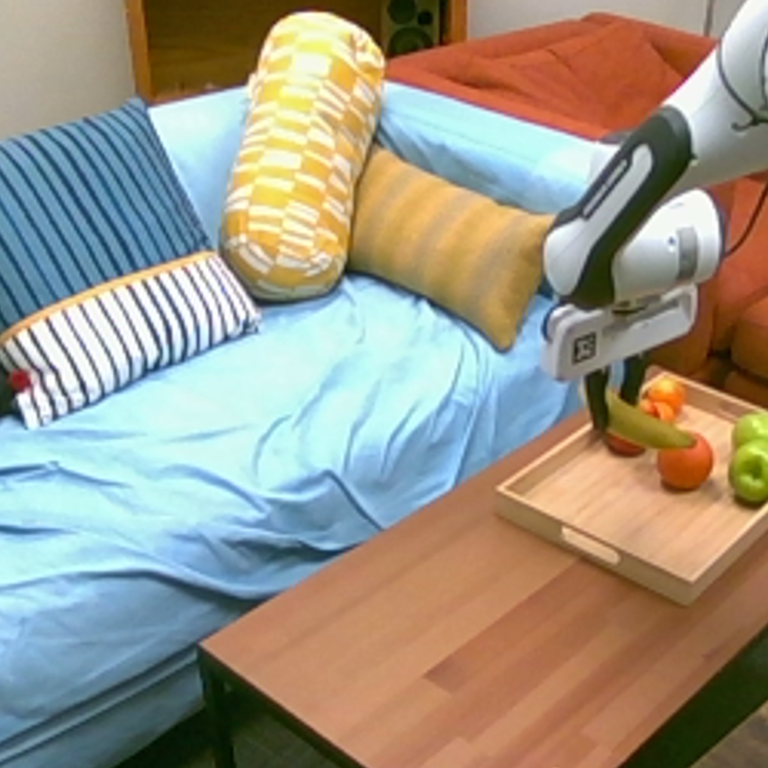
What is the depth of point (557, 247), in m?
1.14
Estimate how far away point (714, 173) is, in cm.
99.2
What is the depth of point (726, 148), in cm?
97.0
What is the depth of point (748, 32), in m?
0.91
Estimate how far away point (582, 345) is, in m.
1.30
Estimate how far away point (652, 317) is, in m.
1.34
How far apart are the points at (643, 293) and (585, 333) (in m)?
0.14
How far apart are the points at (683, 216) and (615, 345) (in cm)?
21.1
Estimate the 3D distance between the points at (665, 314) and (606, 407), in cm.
12.1
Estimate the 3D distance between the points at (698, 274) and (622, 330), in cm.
16.2
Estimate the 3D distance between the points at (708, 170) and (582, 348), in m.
0.34
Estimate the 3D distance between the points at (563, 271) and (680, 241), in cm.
11.4
